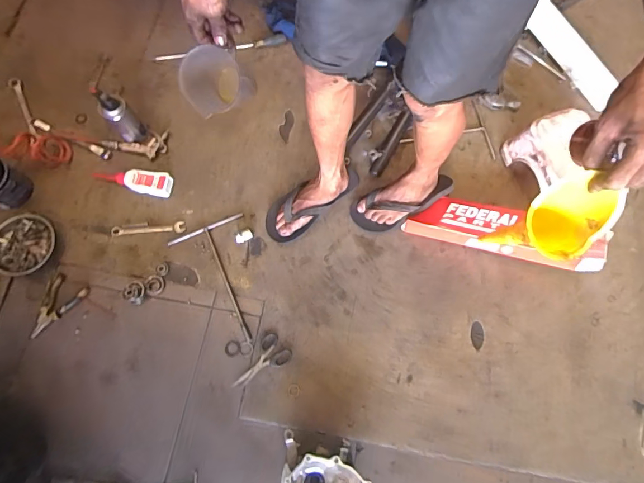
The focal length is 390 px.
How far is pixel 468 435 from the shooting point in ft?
2.968

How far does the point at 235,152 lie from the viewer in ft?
3.823

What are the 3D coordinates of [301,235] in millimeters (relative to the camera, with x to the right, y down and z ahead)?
(-51, -15, 1066)

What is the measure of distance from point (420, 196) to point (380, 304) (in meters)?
0.304

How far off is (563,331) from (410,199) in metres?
0.520

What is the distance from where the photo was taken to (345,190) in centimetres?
110.5

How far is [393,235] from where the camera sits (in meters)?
1.060

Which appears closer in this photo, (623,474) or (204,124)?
(623,474)

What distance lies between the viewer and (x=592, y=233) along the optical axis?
1.408ft

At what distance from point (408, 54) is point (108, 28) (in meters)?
1.233

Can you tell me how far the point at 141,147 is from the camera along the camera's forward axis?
116.8 centimetres

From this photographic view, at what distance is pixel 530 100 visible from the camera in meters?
1.171

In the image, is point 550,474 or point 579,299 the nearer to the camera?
point 550,474

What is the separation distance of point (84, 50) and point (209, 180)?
682 millimetres

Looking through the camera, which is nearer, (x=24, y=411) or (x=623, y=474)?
(x=623, y=474)

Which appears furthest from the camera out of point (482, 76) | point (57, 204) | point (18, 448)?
point (57, 204)

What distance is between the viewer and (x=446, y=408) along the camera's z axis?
0.926 m

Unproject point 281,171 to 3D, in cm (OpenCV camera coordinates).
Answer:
(-11.1, -19.8, 113.0)

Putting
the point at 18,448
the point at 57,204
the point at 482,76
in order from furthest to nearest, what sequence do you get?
the point at 57,204 → the point at 18,448 → the point at 482,76

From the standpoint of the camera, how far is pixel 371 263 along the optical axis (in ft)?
3.431

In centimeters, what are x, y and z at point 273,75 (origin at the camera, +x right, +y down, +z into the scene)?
(-14.6, -51.2, 123.0)

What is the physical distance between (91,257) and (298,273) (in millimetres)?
565

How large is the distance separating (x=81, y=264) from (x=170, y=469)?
0.576 m
